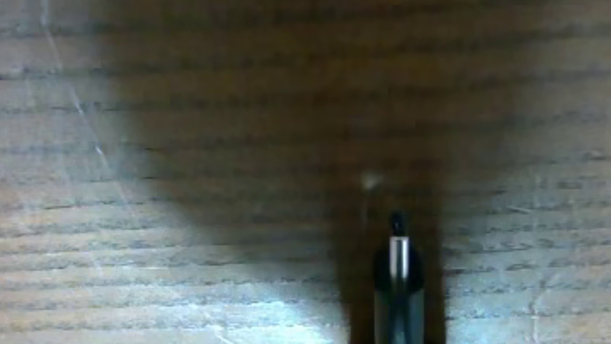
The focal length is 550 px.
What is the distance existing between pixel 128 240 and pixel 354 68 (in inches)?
1.58

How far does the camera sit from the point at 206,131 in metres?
0.069

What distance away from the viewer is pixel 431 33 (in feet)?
0.197

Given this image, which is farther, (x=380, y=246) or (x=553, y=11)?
(x=380, y=246)

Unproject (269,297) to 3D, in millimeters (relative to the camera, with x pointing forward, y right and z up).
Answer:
(84, -5, -19)

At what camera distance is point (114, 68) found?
65 millimetres

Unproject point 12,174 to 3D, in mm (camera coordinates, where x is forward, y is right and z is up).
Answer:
(75, -36, 0)

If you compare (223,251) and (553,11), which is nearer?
(553,11)

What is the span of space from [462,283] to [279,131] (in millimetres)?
36

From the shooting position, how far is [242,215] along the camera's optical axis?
7.6 centimetres

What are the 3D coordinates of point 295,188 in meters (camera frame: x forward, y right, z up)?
(0.073, -0.001, -0.002)

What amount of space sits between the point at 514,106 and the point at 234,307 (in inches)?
2.01

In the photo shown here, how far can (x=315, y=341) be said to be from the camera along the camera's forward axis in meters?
0.090

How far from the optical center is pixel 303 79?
0.064 meters

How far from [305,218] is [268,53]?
0.023m

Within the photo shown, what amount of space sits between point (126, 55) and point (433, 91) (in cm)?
3.4

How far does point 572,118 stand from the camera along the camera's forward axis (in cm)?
6.3

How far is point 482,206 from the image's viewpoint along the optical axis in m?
0.072

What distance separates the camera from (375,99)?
0.213 feet
